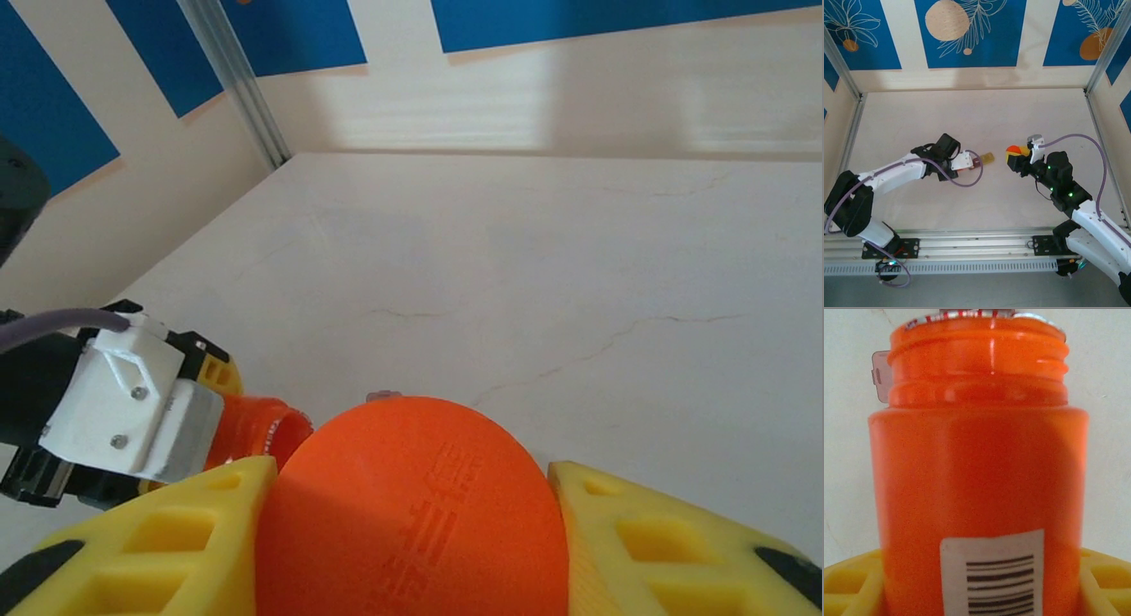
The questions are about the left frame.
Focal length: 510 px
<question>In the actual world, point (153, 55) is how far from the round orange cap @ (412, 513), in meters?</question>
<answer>Roughly 0.853 m</answer>
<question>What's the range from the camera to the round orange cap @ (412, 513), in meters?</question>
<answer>Roughly 0.079 m</answer>
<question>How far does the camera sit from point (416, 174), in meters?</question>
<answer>Roughly 0.677 m</answer>
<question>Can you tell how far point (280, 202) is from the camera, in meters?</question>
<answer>Roughly 0.747 m</answer>
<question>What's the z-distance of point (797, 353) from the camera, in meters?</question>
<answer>Roughly 0.325 m</answer>
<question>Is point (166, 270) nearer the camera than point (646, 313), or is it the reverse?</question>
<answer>Point (646, 313)</answer>
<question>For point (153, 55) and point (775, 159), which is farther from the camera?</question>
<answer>Point (153, 55)</answer>
